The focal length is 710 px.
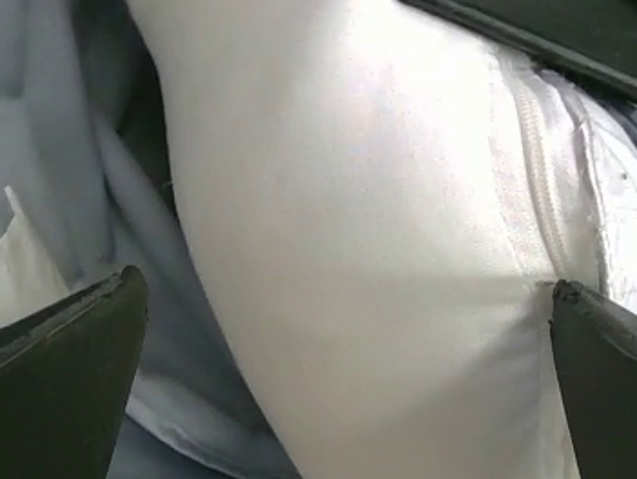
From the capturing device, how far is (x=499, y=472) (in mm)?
147

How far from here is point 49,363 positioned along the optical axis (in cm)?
11.2

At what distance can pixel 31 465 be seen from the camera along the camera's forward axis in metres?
0.11

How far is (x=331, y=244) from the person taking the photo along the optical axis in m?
0.15

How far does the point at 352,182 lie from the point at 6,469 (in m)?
0.08

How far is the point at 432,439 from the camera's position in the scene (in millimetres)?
151

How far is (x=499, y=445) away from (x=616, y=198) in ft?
0.18

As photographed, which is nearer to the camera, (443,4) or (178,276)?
(443,4)

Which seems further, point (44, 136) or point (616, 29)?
point (44, 136)

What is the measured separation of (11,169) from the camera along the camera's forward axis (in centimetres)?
24.1

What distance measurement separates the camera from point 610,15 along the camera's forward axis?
15.4cm

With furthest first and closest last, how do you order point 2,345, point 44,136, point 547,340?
point 44,136, point 547,340, point 2,345

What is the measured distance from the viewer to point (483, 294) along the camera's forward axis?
140mm

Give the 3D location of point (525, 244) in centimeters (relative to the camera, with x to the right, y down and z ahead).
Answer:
(4.1, 0.1, 13.9)

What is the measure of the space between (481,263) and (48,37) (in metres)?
0.17

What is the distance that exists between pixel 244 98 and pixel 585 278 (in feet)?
0.27

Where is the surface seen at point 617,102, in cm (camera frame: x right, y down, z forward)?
(7.1, -3.3, 16.3)
